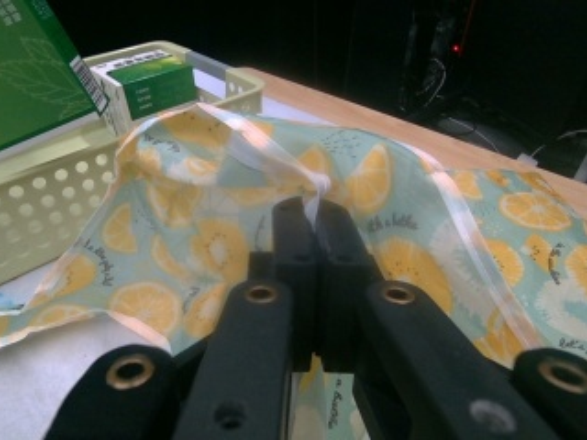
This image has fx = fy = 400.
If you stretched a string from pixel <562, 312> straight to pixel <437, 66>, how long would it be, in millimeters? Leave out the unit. 1720
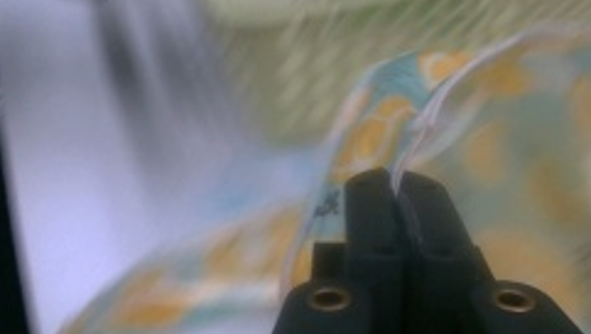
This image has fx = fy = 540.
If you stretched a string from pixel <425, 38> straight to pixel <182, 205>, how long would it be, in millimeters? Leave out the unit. 136
